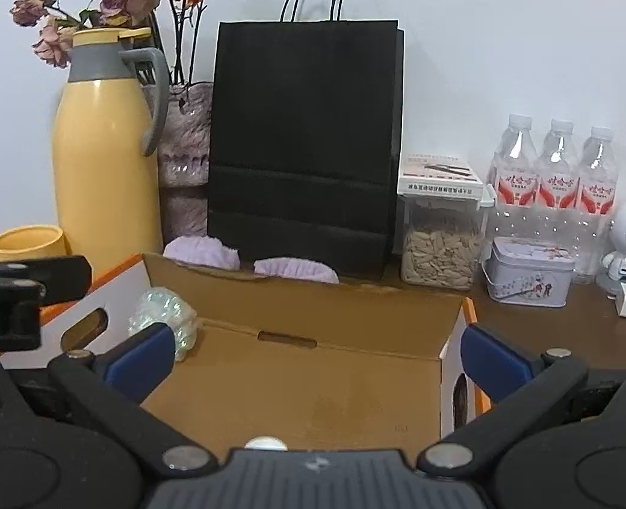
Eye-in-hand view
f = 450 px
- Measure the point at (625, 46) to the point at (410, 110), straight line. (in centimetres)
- 34.0 centimetres
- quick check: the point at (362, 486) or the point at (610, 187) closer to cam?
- The point at (362, 486)
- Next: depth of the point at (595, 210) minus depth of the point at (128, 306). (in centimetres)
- 10.6 centimetres
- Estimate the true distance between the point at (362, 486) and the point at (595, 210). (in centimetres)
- 60.1 centimetres
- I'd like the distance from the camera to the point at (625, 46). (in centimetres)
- 46.9 centimetres
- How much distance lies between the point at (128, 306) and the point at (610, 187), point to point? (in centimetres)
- 60.1 centimetres
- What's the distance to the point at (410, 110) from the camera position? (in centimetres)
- 59.7 centimetres
